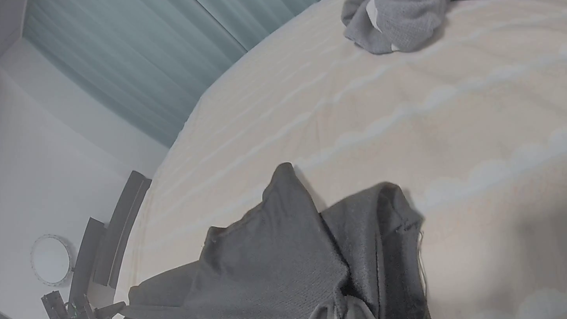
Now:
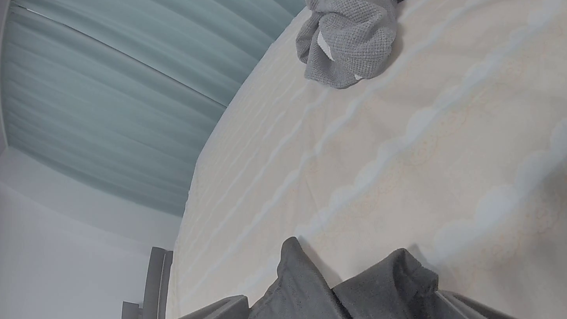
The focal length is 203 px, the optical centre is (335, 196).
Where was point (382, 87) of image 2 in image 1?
[413, 62]
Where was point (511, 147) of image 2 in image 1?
[513, 134]
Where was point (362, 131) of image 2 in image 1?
[384, 91]
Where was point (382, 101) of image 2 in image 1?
[410, 72]
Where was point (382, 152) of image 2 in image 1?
[398, 111]
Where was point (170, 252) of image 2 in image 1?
[148, 179]
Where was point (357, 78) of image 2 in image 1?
[393, 49]
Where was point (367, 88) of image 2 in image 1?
[400, 59]
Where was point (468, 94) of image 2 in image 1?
[488, 85]
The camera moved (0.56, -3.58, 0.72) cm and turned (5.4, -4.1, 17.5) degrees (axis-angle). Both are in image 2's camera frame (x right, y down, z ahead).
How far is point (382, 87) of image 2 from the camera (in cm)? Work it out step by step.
In image 1: (413, 62)
Lens distortion: too large to triangulate
Estimated depth: about 17.5 cm
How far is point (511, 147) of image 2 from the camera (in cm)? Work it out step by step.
In image 1: (513, 134)
Lens distortion: too large to triangulate
Estimated depth: about 8.9 cm
